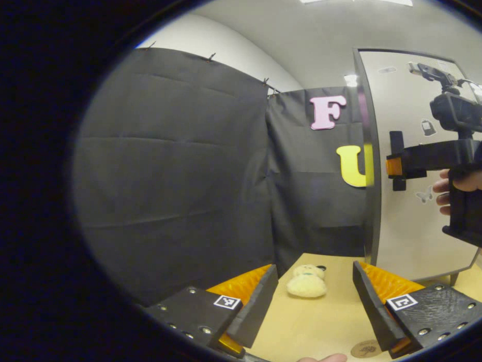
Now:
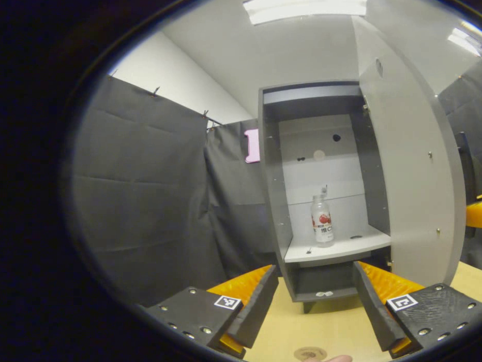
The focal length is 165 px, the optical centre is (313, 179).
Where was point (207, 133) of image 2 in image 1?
[267, 99]
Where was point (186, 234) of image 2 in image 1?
[239, 200]
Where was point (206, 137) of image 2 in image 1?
[267, 103]
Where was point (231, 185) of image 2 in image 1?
[295, 151]
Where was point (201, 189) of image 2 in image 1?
[261, 154]
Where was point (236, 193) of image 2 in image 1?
[300, 160]
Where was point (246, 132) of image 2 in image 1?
[312, 99]
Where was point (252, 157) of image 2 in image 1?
[319, 124]
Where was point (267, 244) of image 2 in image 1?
[327, 218]
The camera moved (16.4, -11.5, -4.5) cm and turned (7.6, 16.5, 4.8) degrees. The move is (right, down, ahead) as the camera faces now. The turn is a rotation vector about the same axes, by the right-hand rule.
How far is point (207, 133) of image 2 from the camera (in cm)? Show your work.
In image 1: (267, 99)
Lens distortion: too large to triangulate
Estimated depth: about 134.9 cm
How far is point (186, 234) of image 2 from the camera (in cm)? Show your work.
In image 1: (239, 200)
Lens distortion: too large to triangulate
Estimated depth: about 91.2 cm
